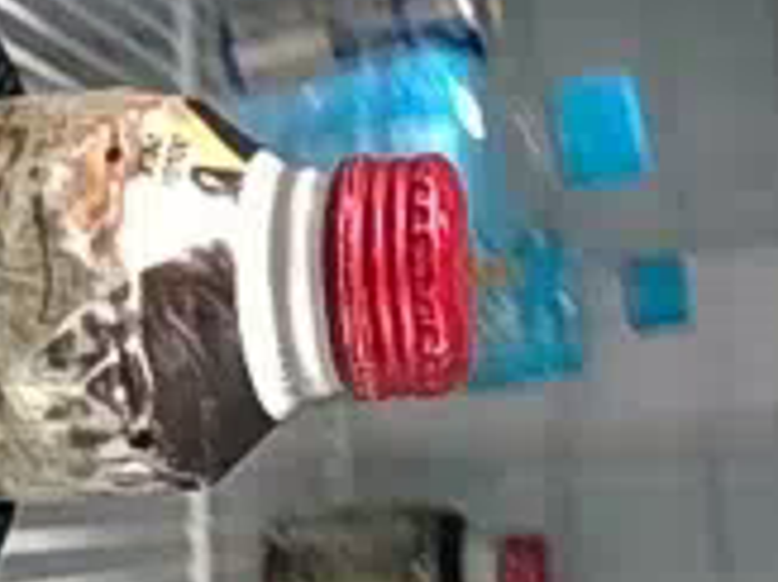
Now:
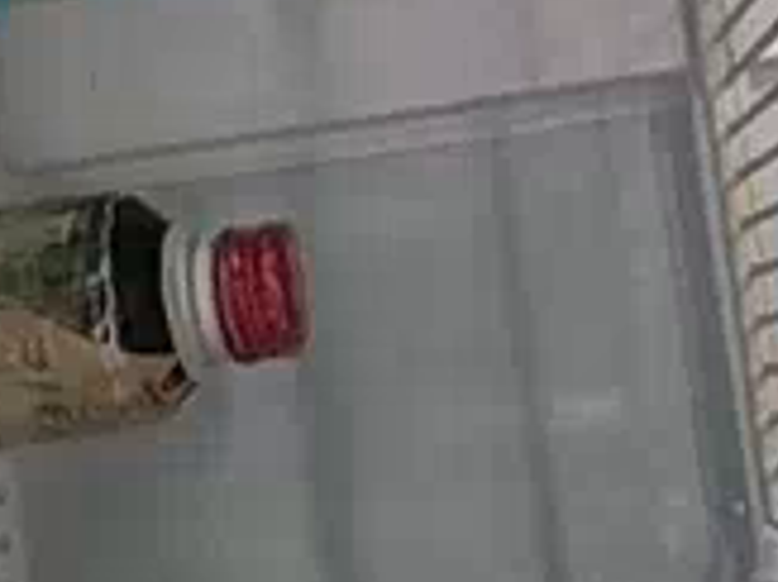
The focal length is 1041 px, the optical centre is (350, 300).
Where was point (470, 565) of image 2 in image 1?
out of view
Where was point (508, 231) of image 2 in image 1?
[715, 509]
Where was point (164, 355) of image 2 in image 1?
out of view
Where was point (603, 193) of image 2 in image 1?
out of view
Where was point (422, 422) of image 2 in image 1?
out of view
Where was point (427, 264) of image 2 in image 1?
[653, 530]
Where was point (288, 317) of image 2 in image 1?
out of view
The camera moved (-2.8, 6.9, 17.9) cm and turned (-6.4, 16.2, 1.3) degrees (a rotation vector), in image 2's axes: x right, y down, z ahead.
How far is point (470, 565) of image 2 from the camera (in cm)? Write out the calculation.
Same point in image 1: out of view, so can't triangulate
Depth by eye ≈ 39.0 cm
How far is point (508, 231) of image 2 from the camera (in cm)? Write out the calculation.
Same point in image 1: (715, 509)
Lens distortion: small
Without the rotation = (715, 509) rotated by (6.4, -16.2, -1.3) degrees = (407, 377)
Parallax in y = 377 - 231 = 146 px
Pixels from centre = 377 - 300 = 77 px
Depth = (focal length * move down - pixels from centre * move ahead) / parallax = (1041 * 6.9 - 77 * 17.9) / 146 = (7182.9 - 1378.3) / 146 = 5804.6 / 146 = 39.8 cm
